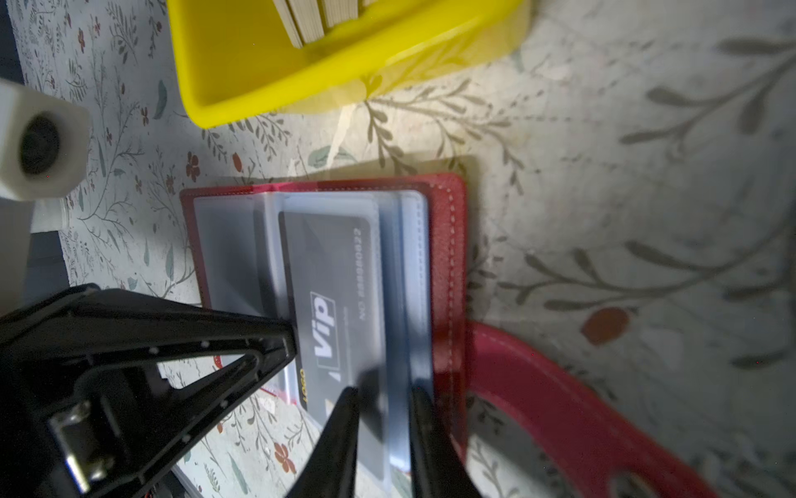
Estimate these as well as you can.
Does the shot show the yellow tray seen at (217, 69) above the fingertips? yes
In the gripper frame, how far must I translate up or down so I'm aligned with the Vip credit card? up 4.5 cm
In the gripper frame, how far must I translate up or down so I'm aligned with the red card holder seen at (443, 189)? up 6.5 cm
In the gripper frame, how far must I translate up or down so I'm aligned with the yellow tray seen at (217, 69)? up 9.4 cm
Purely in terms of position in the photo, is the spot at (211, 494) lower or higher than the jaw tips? lower
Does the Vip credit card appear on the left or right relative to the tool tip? left
